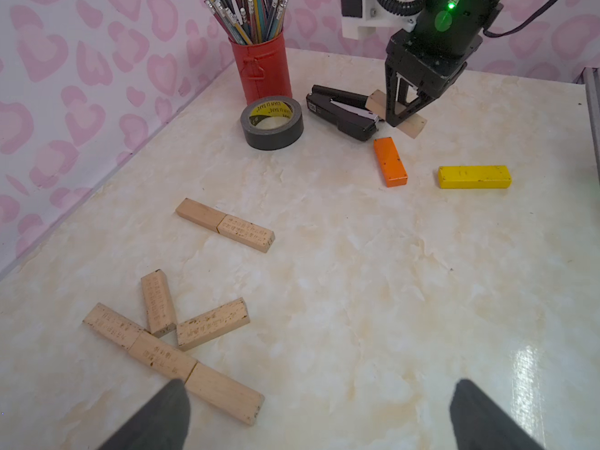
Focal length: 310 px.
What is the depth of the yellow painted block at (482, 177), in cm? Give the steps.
Real size ≈ 9.7 cm
Edges: (437, 177), (511, 177)
Size in the image = 511 - 437 = 74 px
Distance = focal length · real size / size in the image = 310 · 9.7 / 74 = 40.6 cm
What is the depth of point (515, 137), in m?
0.479
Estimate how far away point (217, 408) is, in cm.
29.4
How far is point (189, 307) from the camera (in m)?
0.358
